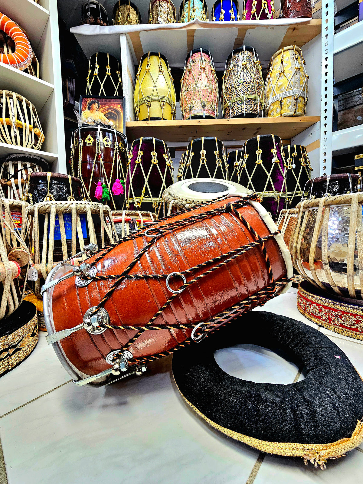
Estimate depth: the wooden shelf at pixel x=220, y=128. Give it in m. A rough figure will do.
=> Approx. 1.6 meters
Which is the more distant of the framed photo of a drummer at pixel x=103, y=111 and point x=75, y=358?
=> The framed photo of a drummer at pixel x=103, y=111
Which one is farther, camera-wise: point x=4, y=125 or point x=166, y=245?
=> Point x=4, y=125
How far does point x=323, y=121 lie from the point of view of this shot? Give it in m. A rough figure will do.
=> Approx. 1.5 meters
